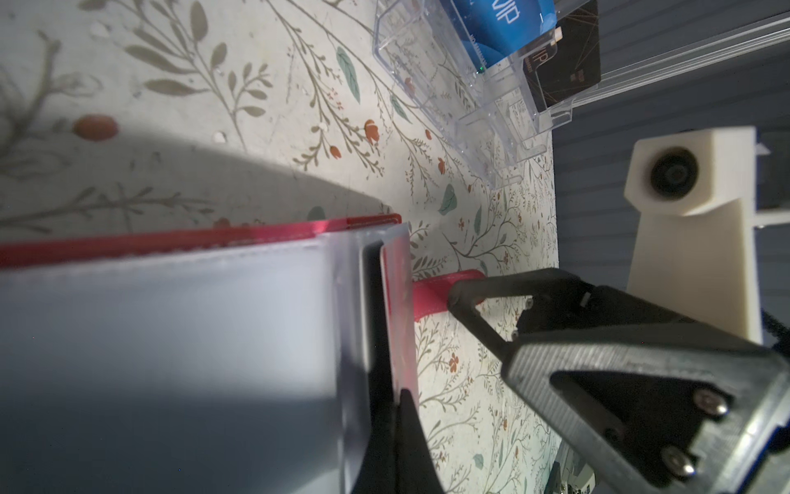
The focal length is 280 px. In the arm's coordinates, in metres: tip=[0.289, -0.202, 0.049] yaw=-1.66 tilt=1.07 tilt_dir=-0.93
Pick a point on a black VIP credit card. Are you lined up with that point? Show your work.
Black VIP credit card: at (563, 69)
Spot straight below the gripper: (327, 384)
Offset right in the image: about 0.168 m
Offset up in the image: about 0.207 m
Image right, in the arm's axes = (cos(yaw), sin(yaw)) = (cos(-1.66), sin(-1.66)) = (-0.089, -0.996)
Image up, in the arm's axes = (-sin(yaw), cos(yaw)) = (0.996, -0.089)
Move = offset right * image right + offset up * image up = 0.168 * (-0.089, -0.996) + 0.207 * (0.996, -0.089) = (0.191, -0.186) m
Goal = tip + move = (0.289, -0.202) + (0.191, -0.186) = (0.480, -0.388) m
Distance to move = sqrt(0.191^2 + (-0.186)^2) = 0.267 m
Lined up (within 0.02 m)? 0.267 >= 0.02, so no
